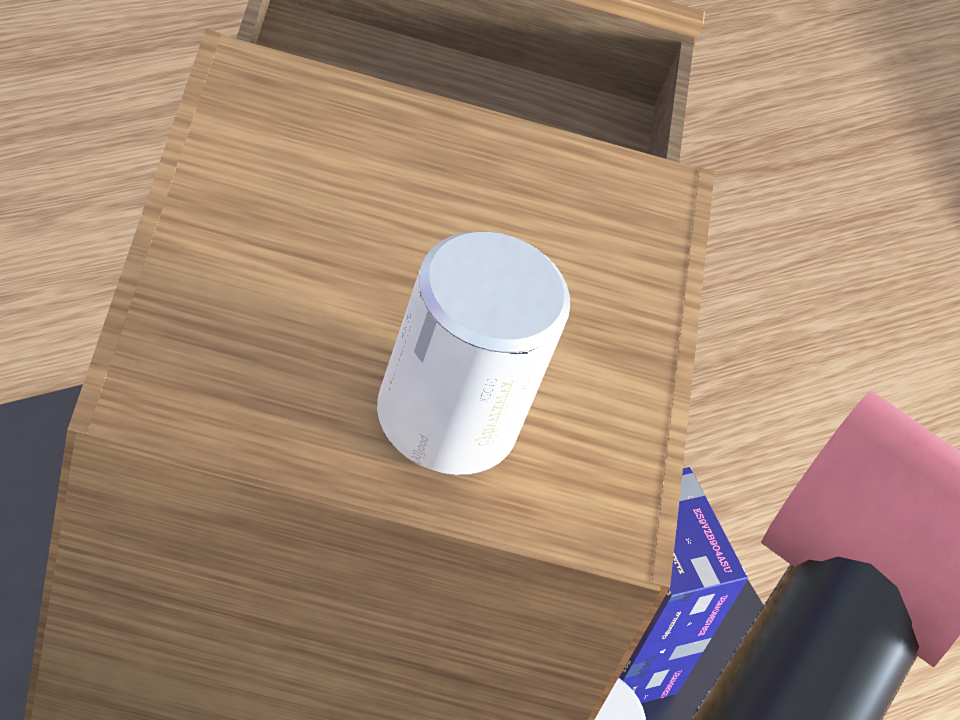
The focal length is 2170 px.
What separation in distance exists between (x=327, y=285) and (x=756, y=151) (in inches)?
78.08

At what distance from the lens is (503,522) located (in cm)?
108.1

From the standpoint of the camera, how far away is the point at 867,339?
113.56 inches

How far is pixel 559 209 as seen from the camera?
1222mm

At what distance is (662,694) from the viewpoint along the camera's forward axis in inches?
61.33

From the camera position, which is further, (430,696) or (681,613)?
(681,613)

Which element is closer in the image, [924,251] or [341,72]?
[341,72]

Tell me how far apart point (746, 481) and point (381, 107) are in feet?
5.012

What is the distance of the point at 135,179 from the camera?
2754 millimetres

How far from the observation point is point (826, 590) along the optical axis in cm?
91.2

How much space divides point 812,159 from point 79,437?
215.4cm

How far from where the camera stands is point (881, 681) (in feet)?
2.976

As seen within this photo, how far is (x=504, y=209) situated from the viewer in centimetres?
121.2

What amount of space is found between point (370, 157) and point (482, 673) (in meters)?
0.293

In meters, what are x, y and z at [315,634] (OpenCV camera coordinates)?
(-0.088, 0.146, 1.154)

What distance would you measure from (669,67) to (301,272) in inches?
13.89

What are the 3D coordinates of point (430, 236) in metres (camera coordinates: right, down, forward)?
(-0.027, -0.068, 1.187)

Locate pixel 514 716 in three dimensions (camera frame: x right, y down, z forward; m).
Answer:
(0.019, 0.195, 1.188)

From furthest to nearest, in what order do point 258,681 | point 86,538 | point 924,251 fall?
point 924,251 > point 258,681 > point 86,538

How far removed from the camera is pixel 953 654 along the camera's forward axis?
259.9 centimetres

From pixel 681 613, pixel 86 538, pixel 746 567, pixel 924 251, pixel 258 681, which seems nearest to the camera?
pixel 86 538

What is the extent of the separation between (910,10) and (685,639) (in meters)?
2.049

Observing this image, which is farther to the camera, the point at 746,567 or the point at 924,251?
the point at 924,251
